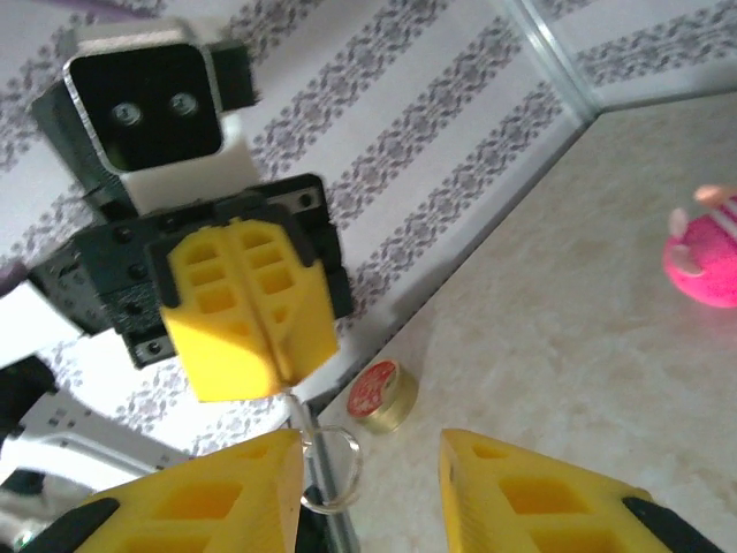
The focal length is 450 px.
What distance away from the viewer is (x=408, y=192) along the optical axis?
0.777 meters

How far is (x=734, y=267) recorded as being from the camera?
337 mm

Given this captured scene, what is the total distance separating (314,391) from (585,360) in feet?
1.655

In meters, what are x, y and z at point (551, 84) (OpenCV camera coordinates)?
(0.320, -0.345, 0.788)

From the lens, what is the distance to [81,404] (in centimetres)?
43.5

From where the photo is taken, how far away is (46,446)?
0.393 m

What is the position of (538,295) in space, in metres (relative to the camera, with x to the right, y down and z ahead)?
(0.212, 0.018, 0.564)

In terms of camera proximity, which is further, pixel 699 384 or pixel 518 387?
pixel 518 387

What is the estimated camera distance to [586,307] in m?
0.492

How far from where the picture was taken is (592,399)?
0.409 metres

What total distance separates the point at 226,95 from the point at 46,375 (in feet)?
1.313

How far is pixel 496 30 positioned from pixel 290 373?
2.603 ft

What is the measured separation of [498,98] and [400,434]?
0.576m

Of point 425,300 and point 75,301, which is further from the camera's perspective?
point 425,300

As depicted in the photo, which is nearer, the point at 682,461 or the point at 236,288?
the point at 236,288

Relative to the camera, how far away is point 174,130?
0.525 ft

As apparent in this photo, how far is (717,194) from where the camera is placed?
38.3 centimetres

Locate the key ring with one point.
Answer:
(331, 467)
